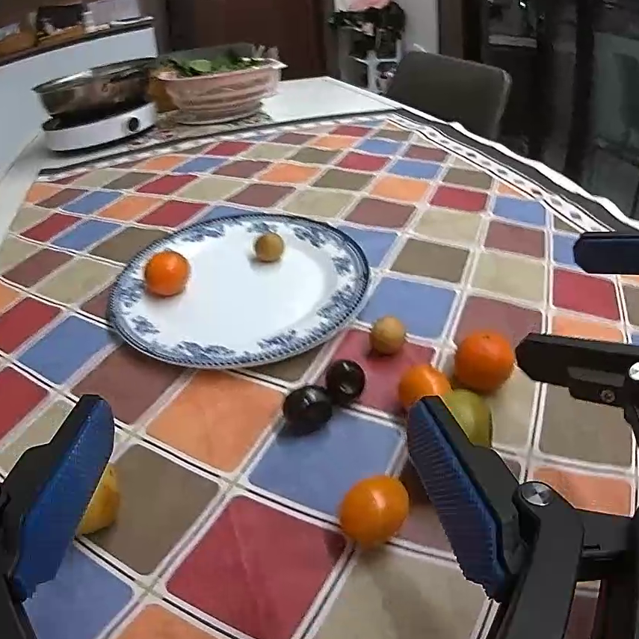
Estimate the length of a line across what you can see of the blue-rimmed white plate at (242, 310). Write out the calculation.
Physical size ≈ 21.2 cm
Edges: (113, 290), (367, 290)
Size in pixels = 367 - 113 = 254 px
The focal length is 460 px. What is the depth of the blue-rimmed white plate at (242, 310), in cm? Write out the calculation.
Distance from the camera = focal length × physical size / size in pixels = 460 × 21.2 / 254 = 38.4 cm
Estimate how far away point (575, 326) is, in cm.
30.0
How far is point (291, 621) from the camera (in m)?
0.165
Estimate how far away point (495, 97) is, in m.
0.730
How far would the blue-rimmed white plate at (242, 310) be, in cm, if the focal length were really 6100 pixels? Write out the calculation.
Distance from the camera = focal length × physical size / size in pixels = 6100 × 21.2 / 254 = 509.1 cm
